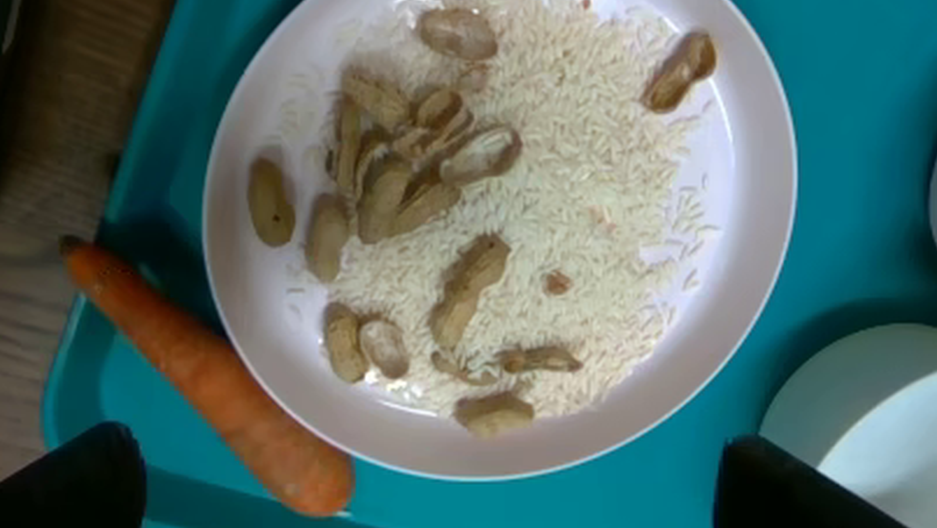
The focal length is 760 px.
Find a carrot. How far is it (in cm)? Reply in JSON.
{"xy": [303, 471], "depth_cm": 24.5}
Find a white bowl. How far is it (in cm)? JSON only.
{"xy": [412, 440], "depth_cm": 26.2}
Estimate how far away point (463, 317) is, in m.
0.249
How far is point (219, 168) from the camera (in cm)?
21.7
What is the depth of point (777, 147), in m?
0.238
